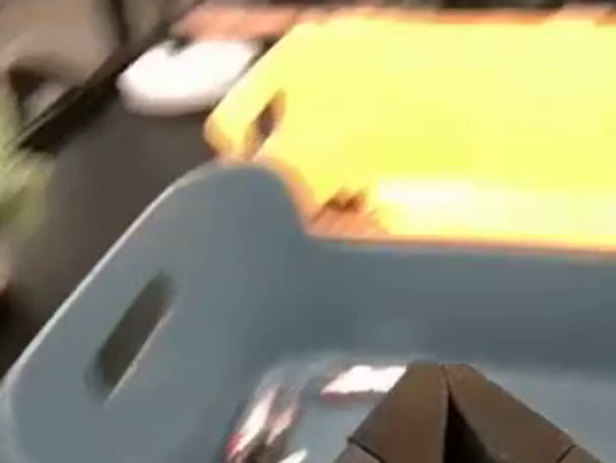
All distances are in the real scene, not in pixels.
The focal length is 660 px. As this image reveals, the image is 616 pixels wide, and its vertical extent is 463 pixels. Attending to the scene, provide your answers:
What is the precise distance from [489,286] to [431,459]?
0.878 feet

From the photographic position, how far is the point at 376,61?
0.47 metres

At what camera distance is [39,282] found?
0.48 m

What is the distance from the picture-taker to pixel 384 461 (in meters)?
0.07

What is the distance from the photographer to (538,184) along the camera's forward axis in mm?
474

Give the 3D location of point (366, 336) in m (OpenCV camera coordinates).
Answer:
(0.033, 0.058, 0.359)

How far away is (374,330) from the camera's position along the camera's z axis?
35.6 cm

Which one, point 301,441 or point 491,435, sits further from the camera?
point 301,441

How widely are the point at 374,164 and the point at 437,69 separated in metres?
0.08

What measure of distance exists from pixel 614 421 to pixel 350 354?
0.475ft

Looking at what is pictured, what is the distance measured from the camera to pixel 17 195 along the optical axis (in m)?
0.40

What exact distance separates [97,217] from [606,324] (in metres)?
0.40

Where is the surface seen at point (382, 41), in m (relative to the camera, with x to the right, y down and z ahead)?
(0.053, -0.131, 0.461)

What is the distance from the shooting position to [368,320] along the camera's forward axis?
35.4 centimetres

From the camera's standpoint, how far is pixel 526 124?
0.46 m

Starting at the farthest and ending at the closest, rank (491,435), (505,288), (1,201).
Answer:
1. (1,201)
2. (505,288)
3. (491,435)

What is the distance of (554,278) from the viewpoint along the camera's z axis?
1.022 ft

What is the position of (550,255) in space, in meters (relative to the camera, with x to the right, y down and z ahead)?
(0.118, 0.012, 0.306)

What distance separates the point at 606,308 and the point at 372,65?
24.3 cm

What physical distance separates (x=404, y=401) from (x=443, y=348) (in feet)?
0.91

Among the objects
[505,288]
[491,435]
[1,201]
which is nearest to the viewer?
[491,435]

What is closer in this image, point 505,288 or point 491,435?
point 491,435
